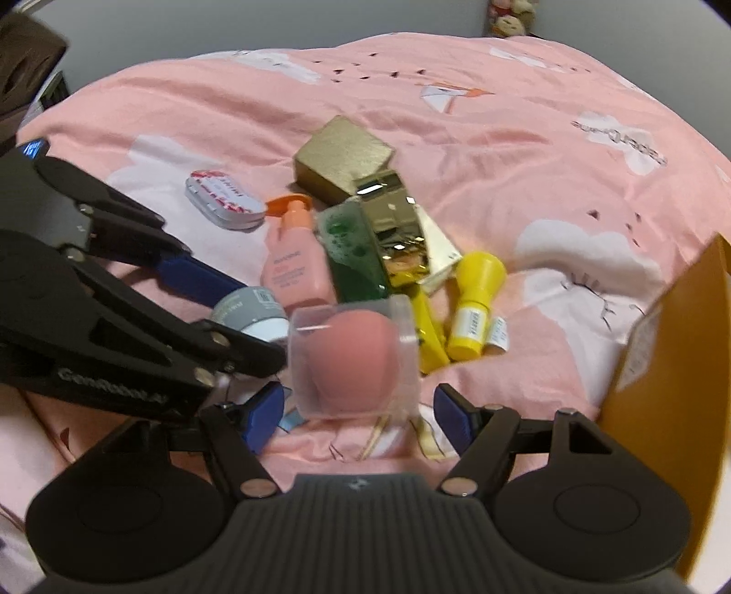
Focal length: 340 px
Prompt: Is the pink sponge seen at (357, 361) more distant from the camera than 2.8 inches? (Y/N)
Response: Y.

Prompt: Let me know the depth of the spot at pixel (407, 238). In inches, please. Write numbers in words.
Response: Seven inches.

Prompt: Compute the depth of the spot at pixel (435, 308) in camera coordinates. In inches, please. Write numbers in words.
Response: Nine inches.

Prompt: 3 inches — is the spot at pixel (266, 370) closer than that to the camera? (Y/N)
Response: N.

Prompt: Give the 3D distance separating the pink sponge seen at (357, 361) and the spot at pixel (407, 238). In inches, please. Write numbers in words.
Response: Three inches.

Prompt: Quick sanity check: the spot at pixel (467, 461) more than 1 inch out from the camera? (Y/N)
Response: Y.

